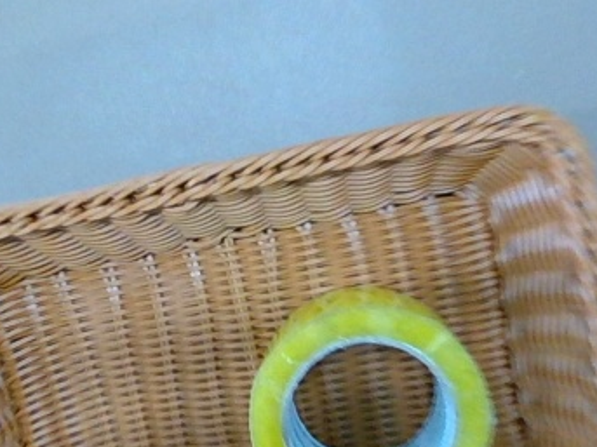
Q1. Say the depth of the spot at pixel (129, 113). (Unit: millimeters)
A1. 357 mm

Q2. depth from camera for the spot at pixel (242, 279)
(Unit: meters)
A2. 0.357 m

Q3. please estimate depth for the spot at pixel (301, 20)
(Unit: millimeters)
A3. 354 mm

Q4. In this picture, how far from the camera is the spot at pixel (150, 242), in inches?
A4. 13.5 in

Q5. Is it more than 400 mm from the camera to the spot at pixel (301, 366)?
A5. no

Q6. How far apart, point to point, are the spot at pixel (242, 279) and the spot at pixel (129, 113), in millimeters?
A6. 107 mm

